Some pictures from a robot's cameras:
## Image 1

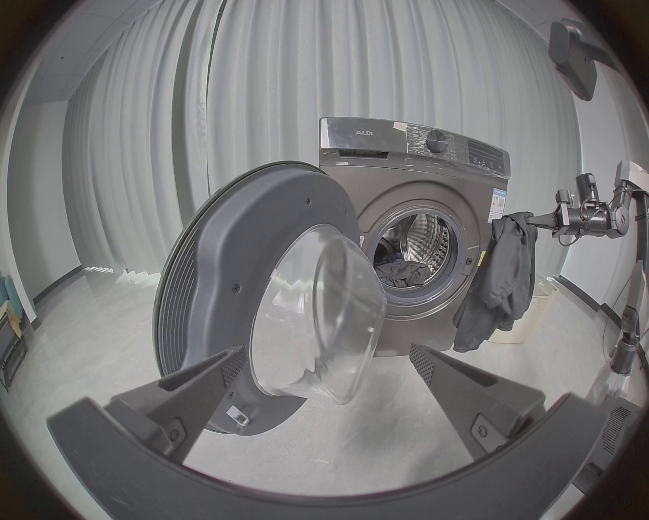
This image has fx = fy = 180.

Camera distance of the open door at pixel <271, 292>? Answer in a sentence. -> It's roughly 17.4cm from the lens.
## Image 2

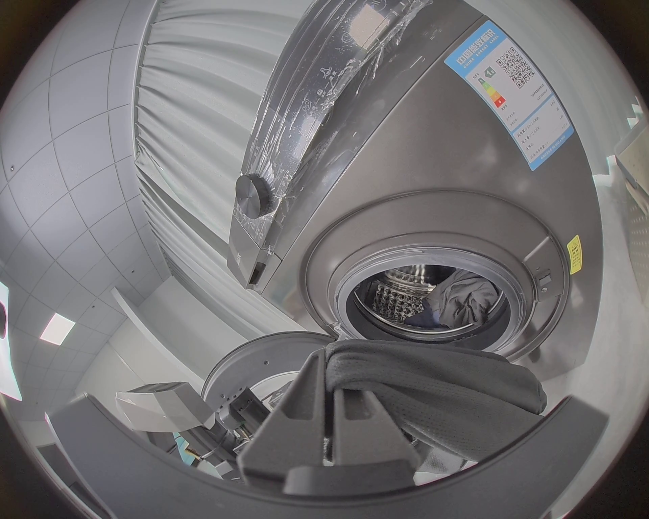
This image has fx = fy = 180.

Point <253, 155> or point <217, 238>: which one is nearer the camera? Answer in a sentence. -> I'd say point <253, 155>.
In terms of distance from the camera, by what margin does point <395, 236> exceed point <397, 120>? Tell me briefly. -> Roughly 8.2cm.
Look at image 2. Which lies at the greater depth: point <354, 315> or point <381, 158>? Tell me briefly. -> point <354, 315>
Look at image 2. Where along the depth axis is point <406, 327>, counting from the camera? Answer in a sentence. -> I'd estimate 41.1cm.
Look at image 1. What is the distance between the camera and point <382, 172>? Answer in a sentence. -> I'd say 39.8cm.
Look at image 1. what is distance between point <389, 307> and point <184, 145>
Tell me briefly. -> Estimated: 142.8cm.
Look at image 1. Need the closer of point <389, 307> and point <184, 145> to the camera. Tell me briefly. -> Point <389, 307>.
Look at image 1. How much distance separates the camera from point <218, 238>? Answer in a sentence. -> It's 12.1cm away.
